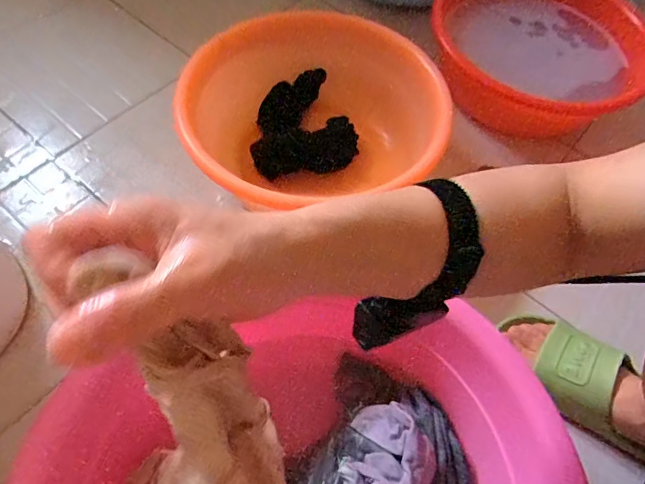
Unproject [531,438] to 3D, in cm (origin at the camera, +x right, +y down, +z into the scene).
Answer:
(18.3, 17.2, 41.0)

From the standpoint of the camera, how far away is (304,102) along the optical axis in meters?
0.749

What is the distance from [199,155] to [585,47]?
733mm

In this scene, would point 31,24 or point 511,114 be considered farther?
point 31,24

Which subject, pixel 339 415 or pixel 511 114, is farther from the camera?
pixel 511 114

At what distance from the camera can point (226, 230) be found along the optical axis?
208 millimetres

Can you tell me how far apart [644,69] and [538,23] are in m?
0.238

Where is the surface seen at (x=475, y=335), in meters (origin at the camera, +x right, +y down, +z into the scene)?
(0.146, 0.089, 0.447)

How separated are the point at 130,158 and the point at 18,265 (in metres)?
0.225

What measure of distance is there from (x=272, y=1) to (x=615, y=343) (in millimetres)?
962

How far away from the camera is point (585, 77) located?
35.99 inches

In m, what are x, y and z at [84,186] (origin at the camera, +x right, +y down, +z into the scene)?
(-0.367, -0.086, 0.721)

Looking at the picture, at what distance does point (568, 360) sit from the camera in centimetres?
55.7

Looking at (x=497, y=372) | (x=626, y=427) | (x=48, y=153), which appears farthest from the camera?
(x=48, y=153)

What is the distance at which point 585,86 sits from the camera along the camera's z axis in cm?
93.3

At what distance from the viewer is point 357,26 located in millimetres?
713

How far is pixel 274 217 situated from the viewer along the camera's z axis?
222 millimetres

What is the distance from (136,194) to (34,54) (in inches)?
15.34

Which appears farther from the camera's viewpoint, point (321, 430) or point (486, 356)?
point (321, 430)

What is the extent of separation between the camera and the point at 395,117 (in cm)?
72.8

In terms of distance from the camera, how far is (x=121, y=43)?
0.869 m

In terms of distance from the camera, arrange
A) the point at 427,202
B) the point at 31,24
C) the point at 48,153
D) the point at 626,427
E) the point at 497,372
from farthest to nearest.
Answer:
1. the point at 31,24
2. the point at 48,153
3. the point at 626,427
4. the point at 497,372
5. the point at 427,202

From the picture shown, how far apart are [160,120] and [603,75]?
83.1cm
